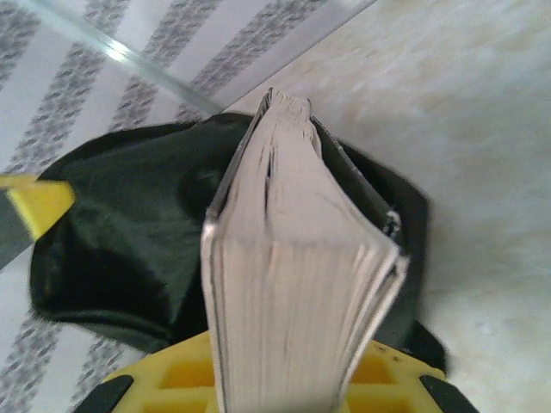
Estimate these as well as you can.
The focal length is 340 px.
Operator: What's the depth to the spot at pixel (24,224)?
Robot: 20 cm.
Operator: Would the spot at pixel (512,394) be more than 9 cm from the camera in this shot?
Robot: Yep.
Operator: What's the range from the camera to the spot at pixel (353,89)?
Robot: 50 cm.
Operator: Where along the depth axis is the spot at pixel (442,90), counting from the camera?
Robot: 37 cm.
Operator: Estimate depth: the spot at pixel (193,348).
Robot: 7 cm.
